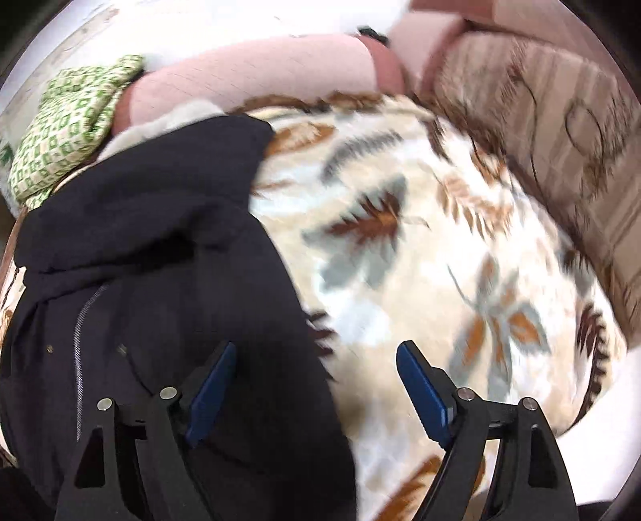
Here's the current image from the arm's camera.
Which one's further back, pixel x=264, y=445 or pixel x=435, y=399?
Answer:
Pixel x=264, y=445.
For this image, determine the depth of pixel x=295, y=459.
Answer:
11.6 centimeters.
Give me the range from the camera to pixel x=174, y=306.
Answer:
18.0 centimeters.
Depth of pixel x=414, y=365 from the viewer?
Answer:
9.1 centimeters.
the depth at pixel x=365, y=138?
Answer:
38.7 centimeters.
